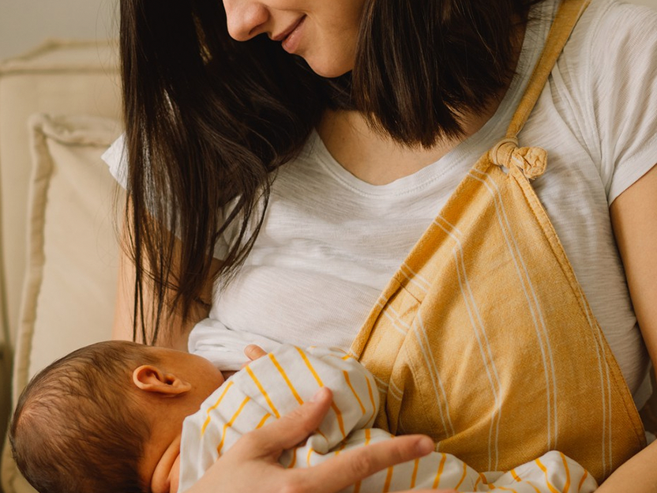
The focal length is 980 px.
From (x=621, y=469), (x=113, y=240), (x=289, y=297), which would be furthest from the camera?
(x=113, y=240)

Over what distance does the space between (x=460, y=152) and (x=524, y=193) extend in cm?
10

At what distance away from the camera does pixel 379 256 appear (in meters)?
1.08

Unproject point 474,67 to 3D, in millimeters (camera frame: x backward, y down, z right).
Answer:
(-1016, -188, 154)

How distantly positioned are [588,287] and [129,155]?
57 centimetres

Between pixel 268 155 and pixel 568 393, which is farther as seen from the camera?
pixel 268 155

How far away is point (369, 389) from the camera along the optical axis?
98cm

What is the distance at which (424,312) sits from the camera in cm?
99

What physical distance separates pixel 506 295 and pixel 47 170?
2.54 ft

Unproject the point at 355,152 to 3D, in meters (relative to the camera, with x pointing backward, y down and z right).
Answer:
(-1.15, -0.11, 0.03)

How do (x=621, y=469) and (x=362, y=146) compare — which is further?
(x=362, y=146)

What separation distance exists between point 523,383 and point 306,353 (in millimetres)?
219

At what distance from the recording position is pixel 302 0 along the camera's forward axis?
0.97m

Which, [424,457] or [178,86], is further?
[178,86]

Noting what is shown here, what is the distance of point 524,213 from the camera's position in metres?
0.98

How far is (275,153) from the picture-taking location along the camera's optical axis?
1.16 metres

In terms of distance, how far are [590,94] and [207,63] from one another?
475 mm

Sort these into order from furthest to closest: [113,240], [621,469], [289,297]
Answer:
[113,240]
[289,297]
[621,469]

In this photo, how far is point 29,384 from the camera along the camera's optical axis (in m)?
1.06

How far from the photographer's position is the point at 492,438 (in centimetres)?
97

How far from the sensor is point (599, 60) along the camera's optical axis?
100cm

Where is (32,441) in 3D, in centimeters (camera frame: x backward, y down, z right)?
(-101, 19, -30)
